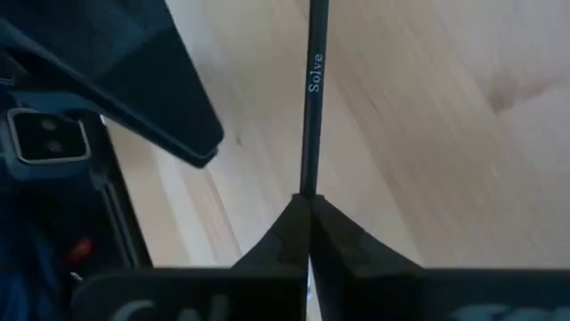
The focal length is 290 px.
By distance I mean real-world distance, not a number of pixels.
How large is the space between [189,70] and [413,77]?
3.46 inches

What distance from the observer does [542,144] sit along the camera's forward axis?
9.7 cm

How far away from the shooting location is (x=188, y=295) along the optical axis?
3.4 centimetres

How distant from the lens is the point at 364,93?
0.127m

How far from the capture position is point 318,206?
0.295 feet

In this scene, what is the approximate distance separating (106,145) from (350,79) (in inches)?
8.36

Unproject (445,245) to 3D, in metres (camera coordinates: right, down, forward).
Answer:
(0.065, 0.035, 0.115)

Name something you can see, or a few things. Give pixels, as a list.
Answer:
- handle (309, 134)

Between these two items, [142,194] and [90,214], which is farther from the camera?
[90,214]

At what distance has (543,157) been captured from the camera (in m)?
0.097

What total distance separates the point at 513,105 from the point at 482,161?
22mm

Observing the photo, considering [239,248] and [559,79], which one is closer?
[559,79]

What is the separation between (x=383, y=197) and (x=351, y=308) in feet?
0.236

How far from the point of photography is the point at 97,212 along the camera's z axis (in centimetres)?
24.7

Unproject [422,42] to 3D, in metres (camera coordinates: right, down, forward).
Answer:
(0.055, -0.046, 0.113)

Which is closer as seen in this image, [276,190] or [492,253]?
[492,253]

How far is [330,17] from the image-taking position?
0.433 feet

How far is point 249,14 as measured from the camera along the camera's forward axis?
0.155 m
